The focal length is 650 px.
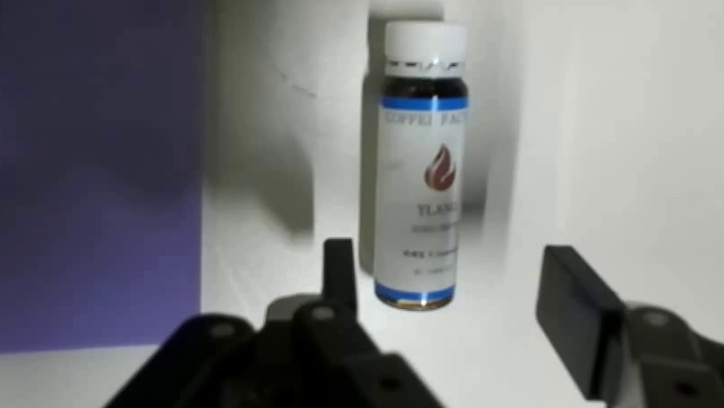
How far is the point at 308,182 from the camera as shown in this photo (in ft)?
0.622

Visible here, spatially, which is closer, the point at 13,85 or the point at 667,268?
the point at 13,85

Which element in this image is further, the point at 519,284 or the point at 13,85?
the point at 519,284

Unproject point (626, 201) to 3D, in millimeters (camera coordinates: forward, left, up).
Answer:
(217, -86, 1)

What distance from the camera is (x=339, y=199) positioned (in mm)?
194

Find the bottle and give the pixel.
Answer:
[419, 179]

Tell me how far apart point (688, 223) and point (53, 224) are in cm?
20.0

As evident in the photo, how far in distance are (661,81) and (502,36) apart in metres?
0.056

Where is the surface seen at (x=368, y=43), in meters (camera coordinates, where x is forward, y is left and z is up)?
(0.183, -0.002, 0.045)

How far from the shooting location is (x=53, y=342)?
0.183 metres

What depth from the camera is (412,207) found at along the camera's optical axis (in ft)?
0.593

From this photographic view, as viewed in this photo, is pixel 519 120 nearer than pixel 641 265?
Yes

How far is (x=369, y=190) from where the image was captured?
0.195m

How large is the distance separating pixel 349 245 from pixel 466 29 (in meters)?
0.069

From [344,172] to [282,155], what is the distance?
1.9 cm

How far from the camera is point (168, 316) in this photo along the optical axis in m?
0.189

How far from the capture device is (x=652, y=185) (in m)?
0.218

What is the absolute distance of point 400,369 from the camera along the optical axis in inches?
3.97
